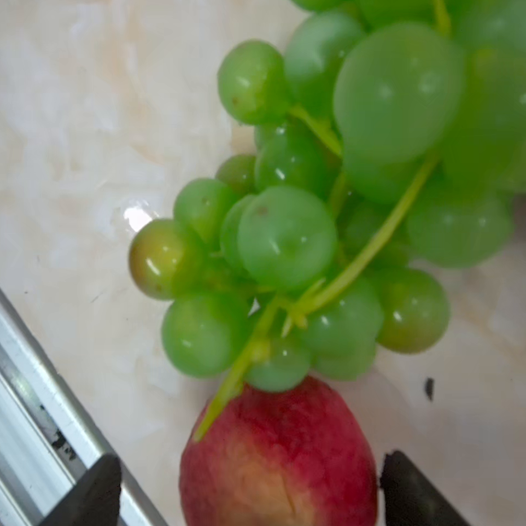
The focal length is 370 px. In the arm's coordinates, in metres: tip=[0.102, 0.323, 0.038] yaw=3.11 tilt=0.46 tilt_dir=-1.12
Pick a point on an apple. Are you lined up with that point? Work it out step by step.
Apple: pixel (278, 492)
Where the gripper would land: (244, 474)
Error right in the image ≈ 0.011 m
Error up in the image ≈ 0.005 m (as if seen from straight overhead; perspective puts the point's pixel below the landing spot)
Image right, in the arm's axes = (cos(yaw), sin(yaw)) = (cos(3.11), sin(3.11)) = (-1.000, 0.032)
Image up, in the arm's axes = (-sin(yaw), cos(yaw)) = (-0.032, -1.000)
Move = error right × image right + error up × image up = 0.011 × (-1.000, 0.032) + 0.005 × (-0.032, -1.000) = (-0.011, -0.005) m
Target = tip + move = (0.102, 0.323) + (-0.011, -0.005) = (0.091, 0.318) m
Distance to move = √((-0.011)² + (-0.005)²) = 0.012 m
Lined up (within 0.02 m)? 0.012 < 0.02, so yes
